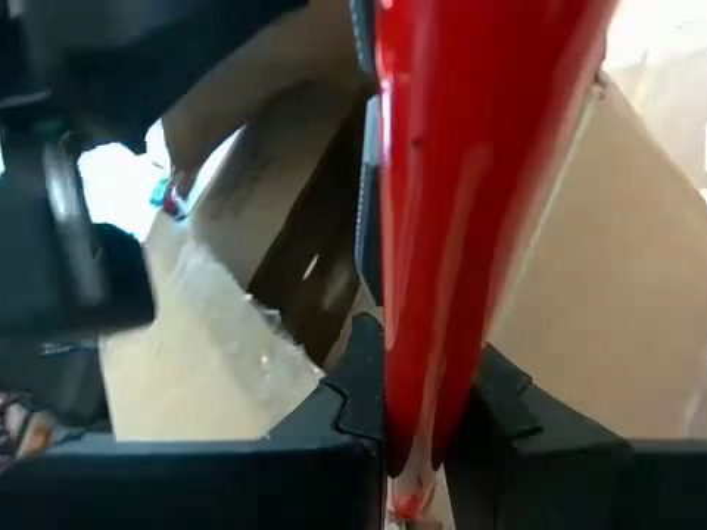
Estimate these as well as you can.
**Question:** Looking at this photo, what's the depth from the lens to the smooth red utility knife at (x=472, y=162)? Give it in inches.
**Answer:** 1.7 inches

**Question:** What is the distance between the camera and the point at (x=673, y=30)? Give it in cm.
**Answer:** 24.7 centimeters

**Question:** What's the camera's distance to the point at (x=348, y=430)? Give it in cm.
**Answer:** 6.0 centimeters

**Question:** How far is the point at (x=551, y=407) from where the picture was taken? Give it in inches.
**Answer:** 2.6 inches

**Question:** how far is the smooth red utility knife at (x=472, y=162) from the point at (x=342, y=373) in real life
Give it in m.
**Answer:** 0.044 meters

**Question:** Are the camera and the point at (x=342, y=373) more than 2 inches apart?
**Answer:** yes

